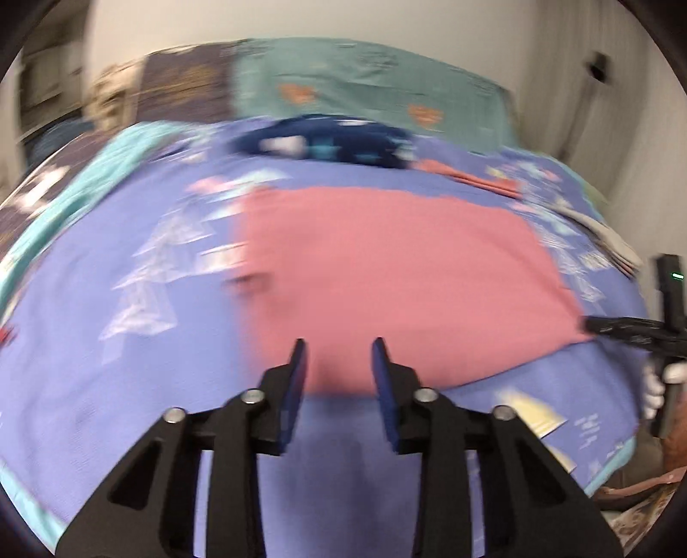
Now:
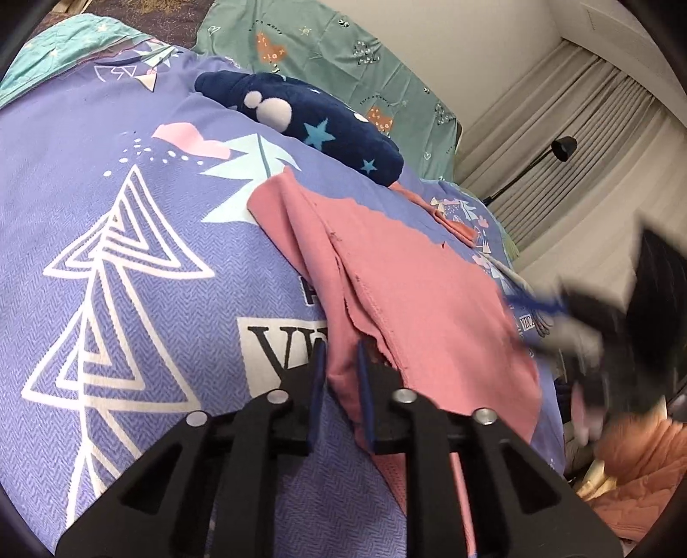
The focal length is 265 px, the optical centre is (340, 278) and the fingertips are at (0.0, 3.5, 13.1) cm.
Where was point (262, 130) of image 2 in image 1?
[274, 162]
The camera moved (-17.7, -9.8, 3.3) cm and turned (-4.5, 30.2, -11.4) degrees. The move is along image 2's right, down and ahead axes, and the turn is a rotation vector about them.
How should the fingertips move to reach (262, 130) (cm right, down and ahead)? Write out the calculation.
Same point in image 1: (274, 162)
Lens distortion: noticeable, but triangulation still works here
With the camera's turn undone = (274, 162) rotated by (4.5, -30.2, 11.4) degrees = (117, 61)
Parallax in x = 117 - 262 = -145 px
Pixels from centre = 117 - 340 = -223 px
Depth = (focal length * move right - pixels from centre * move ahead) / parallax = (265 * (-17.7) - (-223) * 3.3) / (-145) = (-4690.5 - (-735.9)) / (-145) = -3954.6 / (-145) = 27.3 cm
Right of the camera: about -9.3 cm
Down from the camera: about -17.9 cm
Offset = (right, down, depth) - fingertips = (-9.3, -17.9, 27.3) - (0.0, 3.5, 13.1) = (-9.3, -21.4, 14.2) cm
Between the fingers? no
